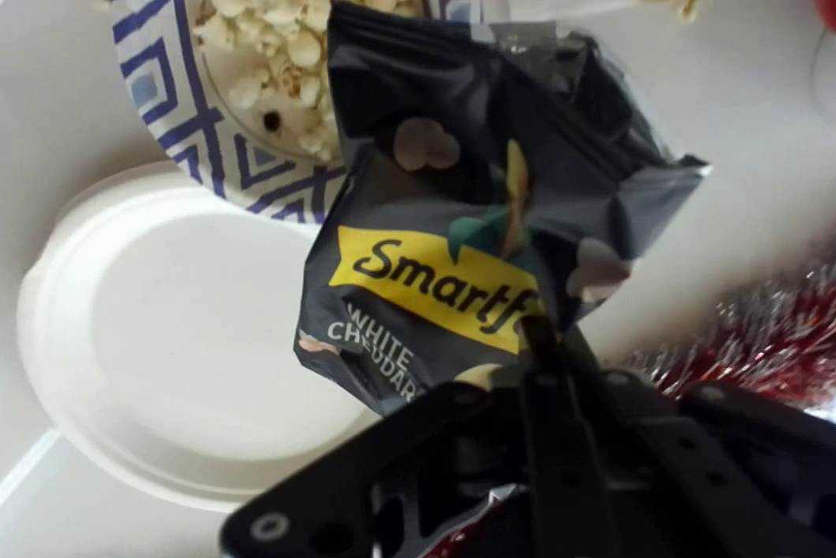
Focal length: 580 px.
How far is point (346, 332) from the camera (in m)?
0.17
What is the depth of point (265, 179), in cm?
27.3
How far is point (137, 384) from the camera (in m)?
0.35
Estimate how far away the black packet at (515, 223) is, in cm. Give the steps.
Actual size ≈ 8.3 cm
Endpoints: (333, 205), (655, 238)
Apparent size = sqrt((655 - 333)^2 + (238 - 205)^2) = 324 px
Depth = focal length * actual size / apparent size = 580 * 8.3 / 324 = 14.9 cm
